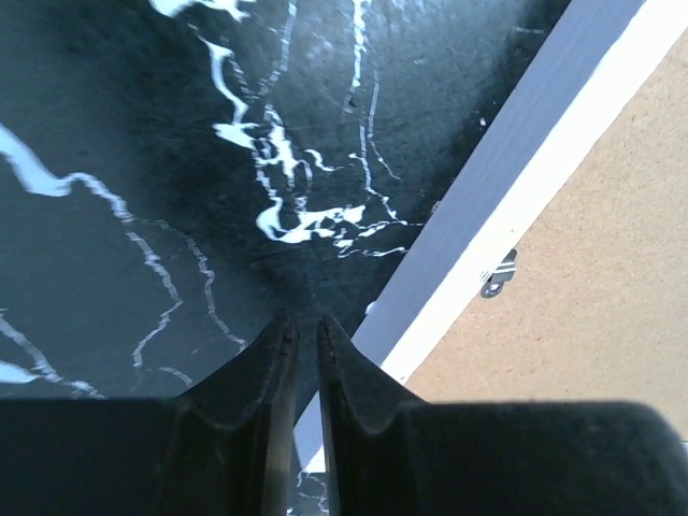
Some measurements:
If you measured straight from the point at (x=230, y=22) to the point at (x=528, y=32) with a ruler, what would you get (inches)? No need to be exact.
About 3 in

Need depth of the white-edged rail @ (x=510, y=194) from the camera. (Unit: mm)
About 127 mm

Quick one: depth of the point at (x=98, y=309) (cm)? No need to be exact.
About 13 cm

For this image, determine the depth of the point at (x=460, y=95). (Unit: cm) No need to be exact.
About 12 cm

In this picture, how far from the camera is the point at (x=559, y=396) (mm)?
About 246 mm

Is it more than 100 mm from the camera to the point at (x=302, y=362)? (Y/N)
Y

